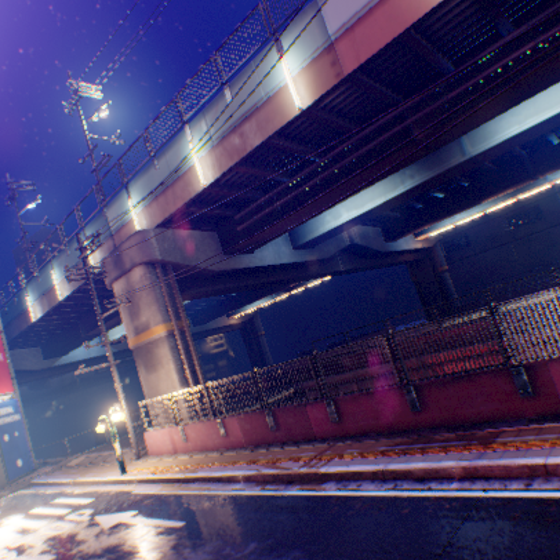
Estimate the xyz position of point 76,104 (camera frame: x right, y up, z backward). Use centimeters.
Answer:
(-1103, 948, -2394)

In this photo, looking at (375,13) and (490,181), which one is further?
(490,181)

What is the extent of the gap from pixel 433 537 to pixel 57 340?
37.0 metres

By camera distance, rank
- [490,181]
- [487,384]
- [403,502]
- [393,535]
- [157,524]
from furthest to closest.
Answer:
[490,181]
[157,524]
[487,384]
[403,502]
[393,535]

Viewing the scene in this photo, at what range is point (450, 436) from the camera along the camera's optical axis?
8.78 m

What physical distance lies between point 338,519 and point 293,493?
80.5 inches

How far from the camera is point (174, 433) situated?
1627cm

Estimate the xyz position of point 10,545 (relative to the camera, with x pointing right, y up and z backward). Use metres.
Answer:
(-7.33, -7.21, -11.53)

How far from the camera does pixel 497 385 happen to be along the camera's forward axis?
871 centimetres

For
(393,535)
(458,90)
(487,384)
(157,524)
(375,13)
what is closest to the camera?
(393,535)

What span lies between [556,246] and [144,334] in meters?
42.9

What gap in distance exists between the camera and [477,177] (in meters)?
29.6

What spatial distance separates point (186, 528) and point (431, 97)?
557 inches

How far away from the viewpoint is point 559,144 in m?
26.6

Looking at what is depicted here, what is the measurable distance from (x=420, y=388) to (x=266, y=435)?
5.31 meters

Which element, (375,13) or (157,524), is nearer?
(157,524)

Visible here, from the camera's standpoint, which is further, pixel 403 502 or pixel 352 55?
pixel 352 55

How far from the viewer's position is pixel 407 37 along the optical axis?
1184cm

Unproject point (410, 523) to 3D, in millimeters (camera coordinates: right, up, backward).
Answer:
(1847, -3468, -6204)

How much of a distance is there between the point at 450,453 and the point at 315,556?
3219 millimetres

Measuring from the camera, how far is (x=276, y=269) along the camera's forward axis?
26060 millimetres

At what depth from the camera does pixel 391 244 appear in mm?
34964

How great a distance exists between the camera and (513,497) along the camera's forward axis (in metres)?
6.08
